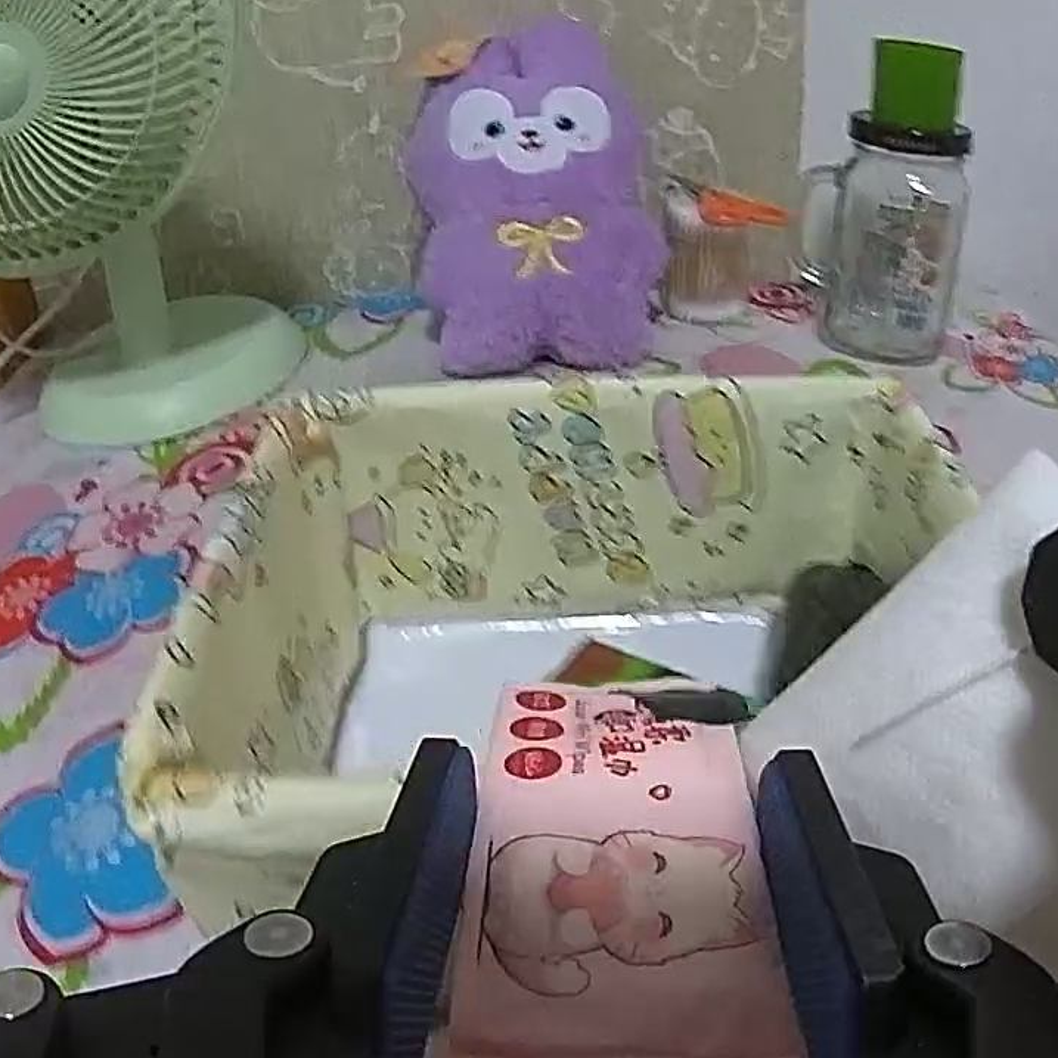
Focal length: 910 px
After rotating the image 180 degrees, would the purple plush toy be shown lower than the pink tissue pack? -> yes
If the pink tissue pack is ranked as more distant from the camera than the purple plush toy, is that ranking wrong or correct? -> wrong
